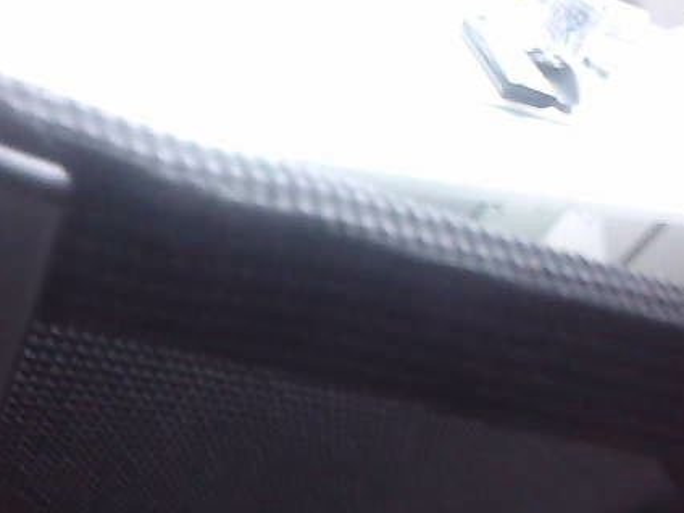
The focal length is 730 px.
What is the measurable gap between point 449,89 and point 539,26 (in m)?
0.402

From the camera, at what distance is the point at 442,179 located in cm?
72.9

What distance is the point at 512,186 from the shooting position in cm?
79.2

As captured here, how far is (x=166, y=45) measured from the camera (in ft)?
2.047

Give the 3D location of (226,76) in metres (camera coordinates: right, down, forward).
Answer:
(-0.098, -0.153, 0.634)

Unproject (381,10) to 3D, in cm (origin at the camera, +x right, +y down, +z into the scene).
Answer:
(5.0, -31.6, 97.6)

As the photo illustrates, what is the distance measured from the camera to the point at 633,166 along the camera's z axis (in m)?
1.032

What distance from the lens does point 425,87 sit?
0.859m

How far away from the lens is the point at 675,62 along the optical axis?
5.193ft

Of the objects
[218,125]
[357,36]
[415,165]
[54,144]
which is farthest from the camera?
[357,36]

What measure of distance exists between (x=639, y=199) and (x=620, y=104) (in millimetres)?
349

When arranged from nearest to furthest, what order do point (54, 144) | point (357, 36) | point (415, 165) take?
point (54, 144) < point (415, 165) < point (357, 36)

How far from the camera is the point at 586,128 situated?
1056 mm

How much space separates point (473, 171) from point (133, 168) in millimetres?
683

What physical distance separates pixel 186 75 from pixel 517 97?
50.9cm

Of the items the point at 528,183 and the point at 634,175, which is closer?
the point at 528,183

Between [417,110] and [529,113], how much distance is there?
0.242 meters

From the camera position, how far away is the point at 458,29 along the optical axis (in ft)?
3.533

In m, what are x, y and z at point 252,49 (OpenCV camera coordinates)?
(-0.084, -0.194, 0.703)

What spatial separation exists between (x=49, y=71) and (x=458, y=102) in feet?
1.650

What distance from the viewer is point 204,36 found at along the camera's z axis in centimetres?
67.1

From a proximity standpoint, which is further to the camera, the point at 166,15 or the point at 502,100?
the point at 502,100

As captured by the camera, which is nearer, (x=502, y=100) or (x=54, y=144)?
(x=54, y=144)
